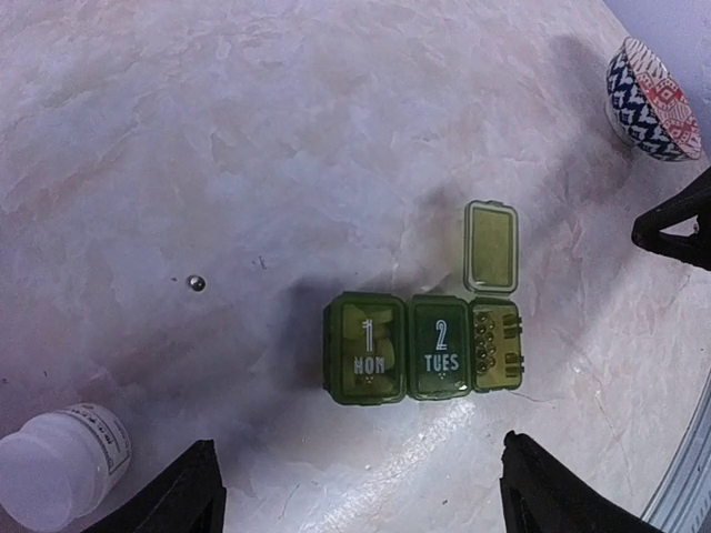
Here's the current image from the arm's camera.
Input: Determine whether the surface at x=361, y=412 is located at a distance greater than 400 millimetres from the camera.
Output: no
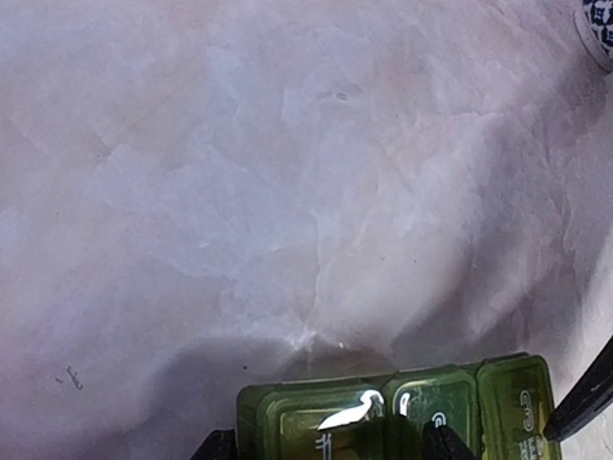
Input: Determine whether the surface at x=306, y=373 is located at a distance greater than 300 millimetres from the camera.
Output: no
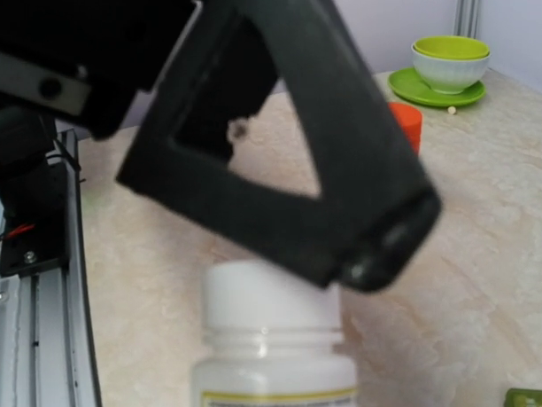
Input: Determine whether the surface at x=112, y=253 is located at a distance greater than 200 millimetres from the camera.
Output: yes
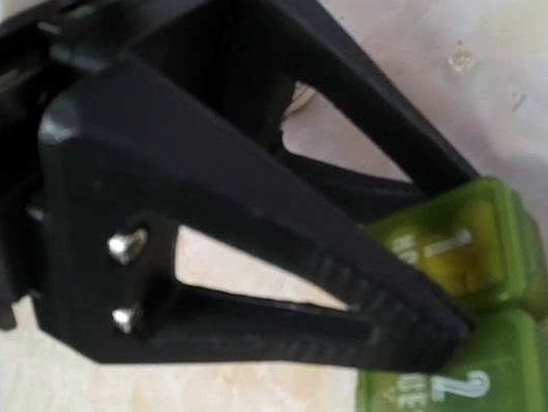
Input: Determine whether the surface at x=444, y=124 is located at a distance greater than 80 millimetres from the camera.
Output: yes
